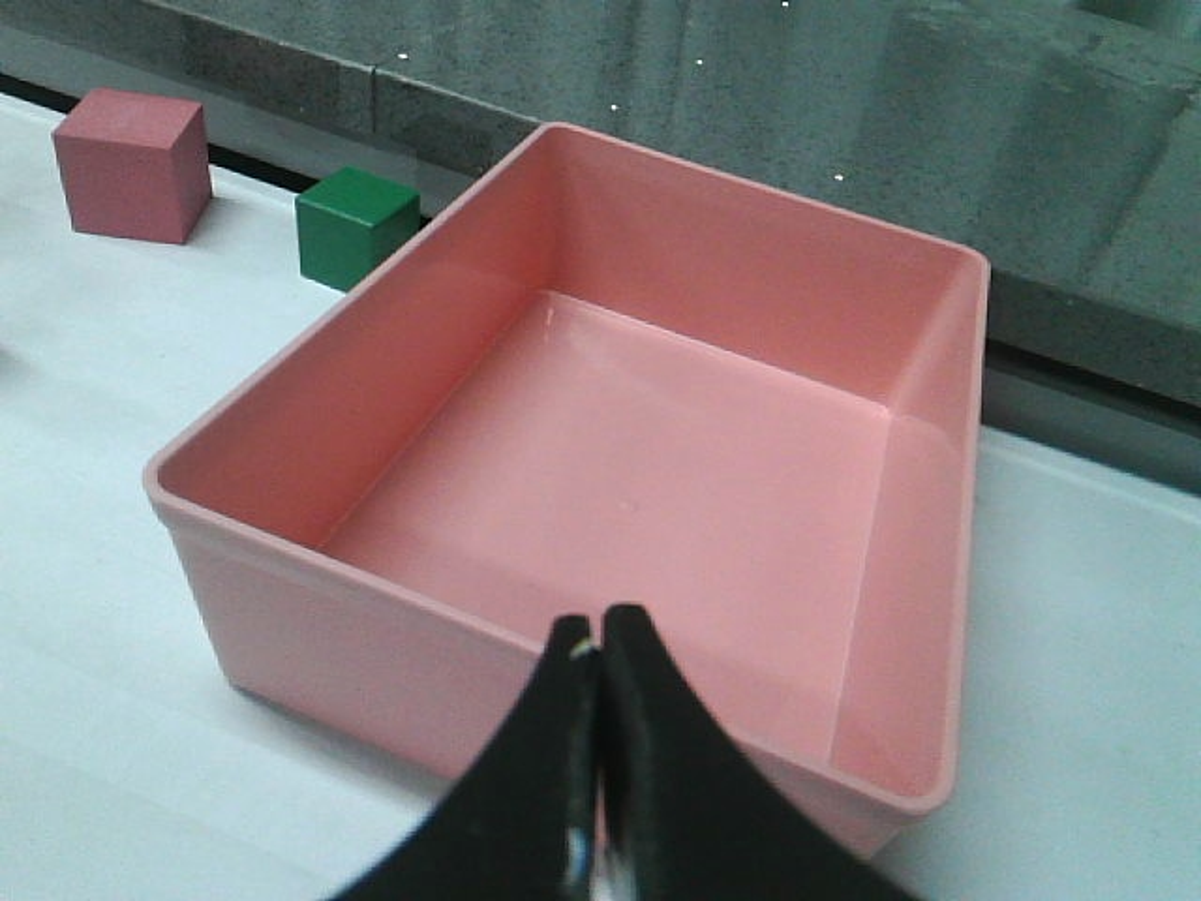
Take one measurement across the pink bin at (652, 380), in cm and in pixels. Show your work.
Actual size ≈ 24.6 cm
Edges: (225, 398), (967, 536)
Size in the image = √((967 - 225)² + (536 - 398)²) = 755 px
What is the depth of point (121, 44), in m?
0.57
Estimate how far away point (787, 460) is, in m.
0.47
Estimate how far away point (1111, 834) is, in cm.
34.7
